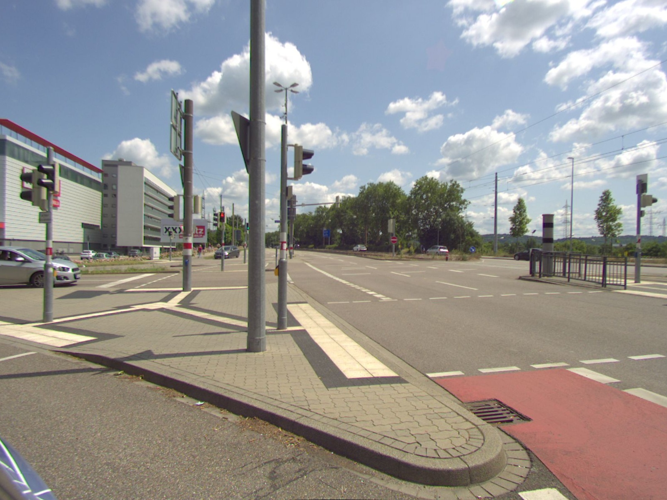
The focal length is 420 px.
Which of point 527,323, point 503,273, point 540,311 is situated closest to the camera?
point 527,323

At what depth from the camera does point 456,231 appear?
73.5m

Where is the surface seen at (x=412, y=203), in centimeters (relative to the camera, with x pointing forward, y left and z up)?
(7790, -1498, 843)

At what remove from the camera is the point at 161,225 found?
7529 centimetres

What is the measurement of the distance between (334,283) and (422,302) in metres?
6.10

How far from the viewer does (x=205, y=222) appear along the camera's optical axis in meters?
76.8

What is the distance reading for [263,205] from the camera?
18.2 feet

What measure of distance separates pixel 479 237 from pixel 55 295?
7258 cm

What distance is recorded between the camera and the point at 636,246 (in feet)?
46.1

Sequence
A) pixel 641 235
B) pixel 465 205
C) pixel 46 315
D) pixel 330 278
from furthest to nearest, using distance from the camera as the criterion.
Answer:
pixel 465 205
pixel 330 278
pixel 641 235
pixel 46 315

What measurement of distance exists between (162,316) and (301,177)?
4.79 m

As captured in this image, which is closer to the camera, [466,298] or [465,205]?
[466,298]

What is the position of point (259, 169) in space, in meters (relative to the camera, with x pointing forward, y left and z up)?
(5.59, 0.99, 1.05)

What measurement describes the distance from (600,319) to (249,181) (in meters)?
7.01

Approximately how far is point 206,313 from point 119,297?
5089mm

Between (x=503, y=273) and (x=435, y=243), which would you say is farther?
(x=435, y=243)

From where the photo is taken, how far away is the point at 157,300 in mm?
12269

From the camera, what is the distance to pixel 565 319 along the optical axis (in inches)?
309

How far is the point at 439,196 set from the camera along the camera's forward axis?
75482 millimetres

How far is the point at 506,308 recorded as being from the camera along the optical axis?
9.32 meters

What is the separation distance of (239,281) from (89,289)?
5615 millimetres

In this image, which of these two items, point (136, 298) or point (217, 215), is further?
point (217, 215)

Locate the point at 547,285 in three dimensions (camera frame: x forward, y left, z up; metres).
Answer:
(14.21, -7.37, -1.19)
